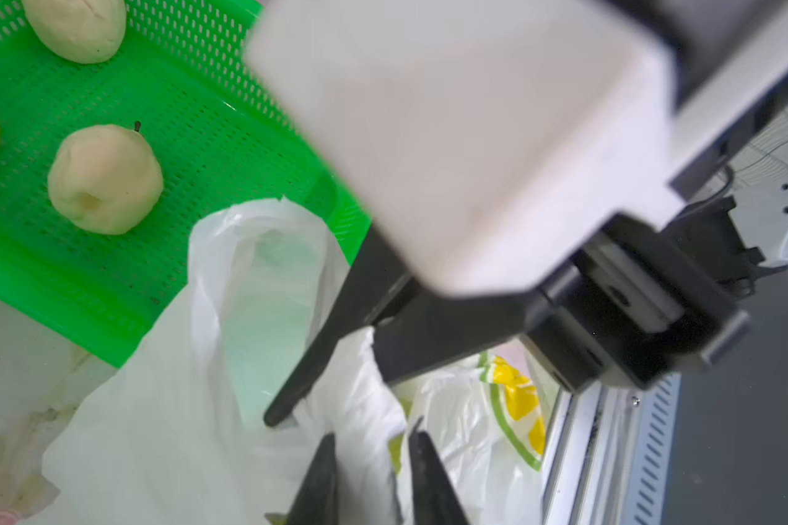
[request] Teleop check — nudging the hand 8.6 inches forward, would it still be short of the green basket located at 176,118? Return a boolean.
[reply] True
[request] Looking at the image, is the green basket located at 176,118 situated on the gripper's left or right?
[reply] Left
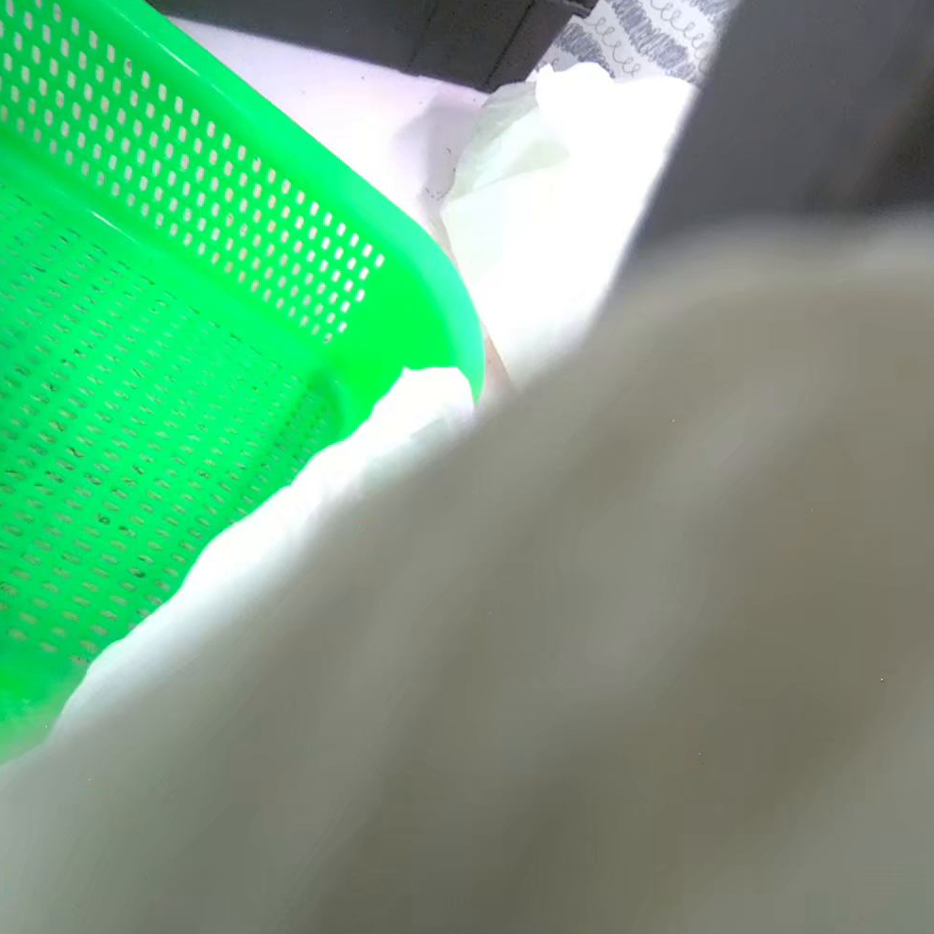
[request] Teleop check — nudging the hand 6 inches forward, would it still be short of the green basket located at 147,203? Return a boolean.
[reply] True
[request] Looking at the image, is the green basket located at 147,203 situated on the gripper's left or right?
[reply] Left
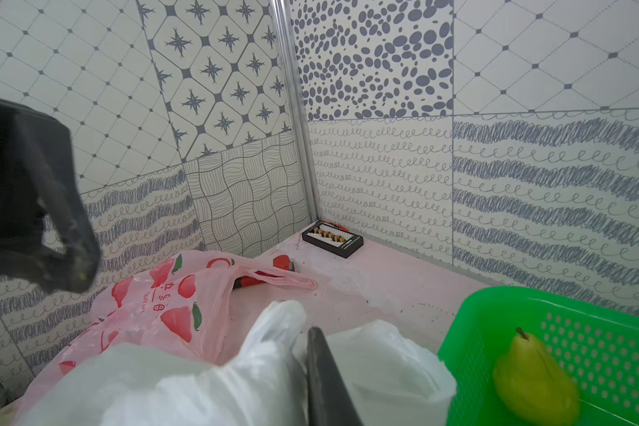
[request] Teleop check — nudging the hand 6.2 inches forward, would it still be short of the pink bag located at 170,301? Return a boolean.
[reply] True
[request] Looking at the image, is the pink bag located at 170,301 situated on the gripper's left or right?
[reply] Left
